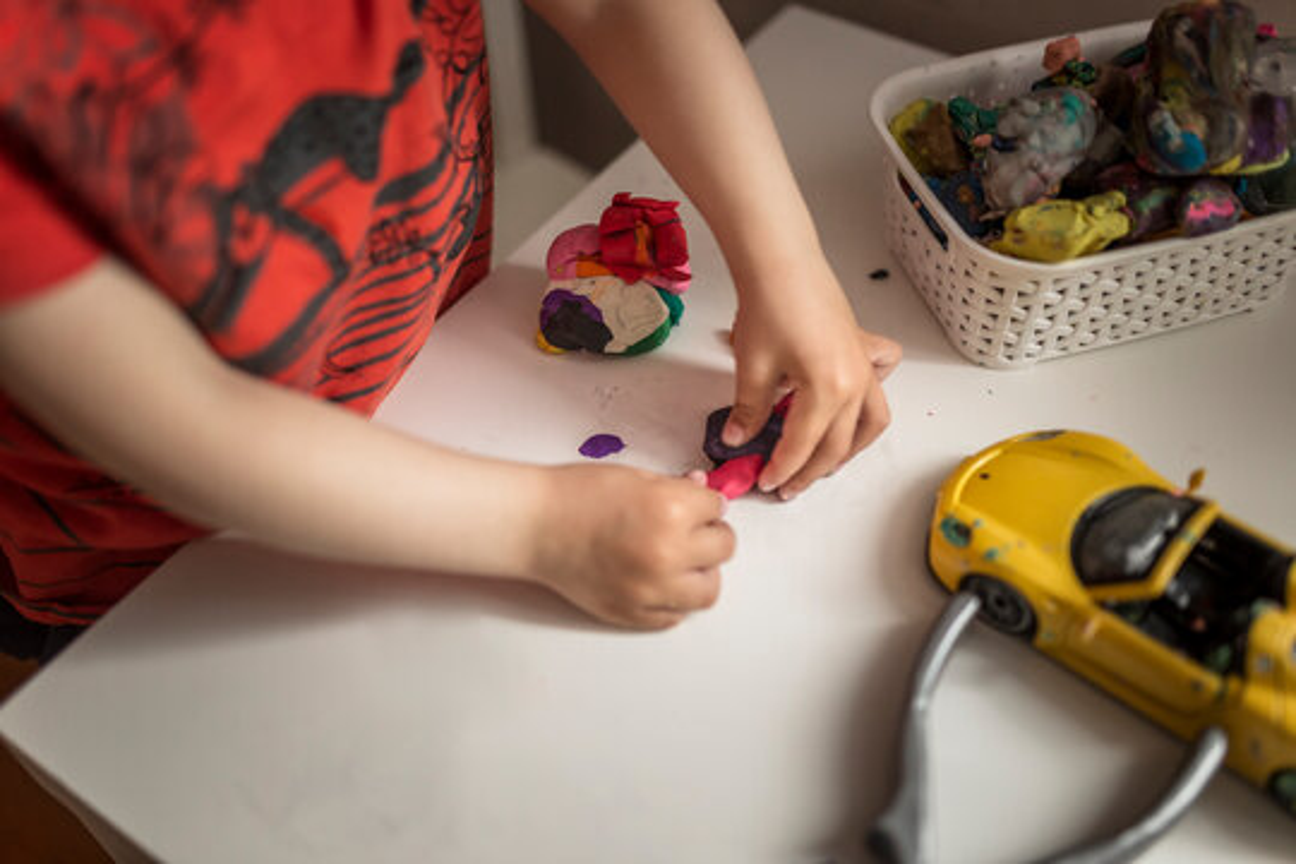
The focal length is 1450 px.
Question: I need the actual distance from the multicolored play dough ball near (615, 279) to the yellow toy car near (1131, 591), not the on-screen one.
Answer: 241 millimetres

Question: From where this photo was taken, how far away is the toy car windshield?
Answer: 495 millimetres

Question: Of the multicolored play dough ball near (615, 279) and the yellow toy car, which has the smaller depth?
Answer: The yellow toy car

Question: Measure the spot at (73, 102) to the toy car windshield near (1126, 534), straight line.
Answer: 369 millimetres

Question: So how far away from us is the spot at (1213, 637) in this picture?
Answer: 486 millimetres

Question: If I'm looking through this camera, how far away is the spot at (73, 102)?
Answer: 441 millimetres

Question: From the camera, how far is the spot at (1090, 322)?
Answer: 587 millimetres

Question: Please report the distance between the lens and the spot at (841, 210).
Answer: 665 millimetres

